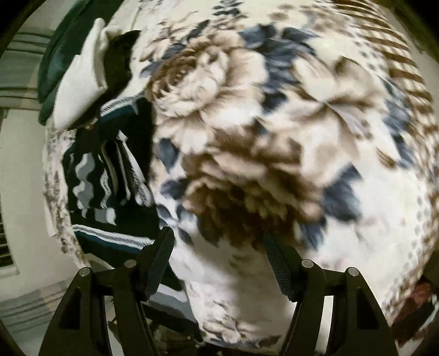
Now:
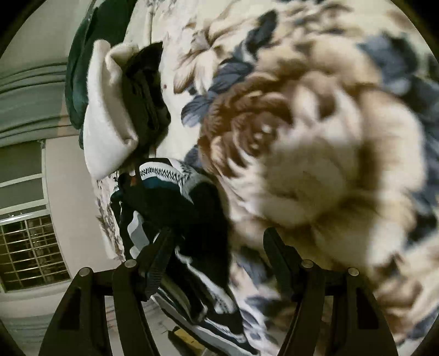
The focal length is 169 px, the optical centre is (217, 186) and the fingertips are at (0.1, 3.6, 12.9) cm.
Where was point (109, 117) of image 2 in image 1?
[93, 68]
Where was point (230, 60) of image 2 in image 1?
[176, 44]
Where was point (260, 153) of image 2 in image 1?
[178, 83]
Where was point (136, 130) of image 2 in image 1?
[107, 82]
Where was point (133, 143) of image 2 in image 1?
[104, 89]
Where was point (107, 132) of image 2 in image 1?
[88, 78]
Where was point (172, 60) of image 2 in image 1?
[144, 42]
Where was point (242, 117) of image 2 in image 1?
[173, 68]
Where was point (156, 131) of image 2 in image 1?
[120, 84]
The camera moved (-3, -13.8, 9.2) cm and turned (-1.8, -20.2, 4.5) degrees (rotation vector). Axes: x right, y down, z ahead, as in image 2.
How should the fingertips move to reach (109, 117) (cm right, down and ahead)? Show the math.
Match in image 1: (93, 68)
Lens distortion: too large to triangulate
Estimated depth ≈ 21.6 cm
Right of the camera ≈ -17.5 cm
Down from the camera ≈ -11.1 cm
From the fingertips = (right, down, depth) − fingertips = (-17.5, -11.1, 21.6) − (0.1, 3.6, 12.9) = (-17.6, -14.7, 8.7) cm
Would closing now pinch that exact spot? no
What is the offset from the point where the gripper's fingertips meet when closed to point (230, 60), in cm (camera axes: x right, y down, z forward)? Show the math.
Match in image 1: (176, 44)
Lens distortion: too large to triangulate
Estimated depth ≈ 14.0 cm
Right of the camera ≈ 1.3 cm
Down from the camera ≈ -13.0 cm
From the fingertips = (right, down, depth) − fingertips = (1.3, -13.0, 14.0) − (0.1, 3.6, 12.9) = (1.2, -16.6, 1.1) cm
Would closing now pinch that exact spot? no
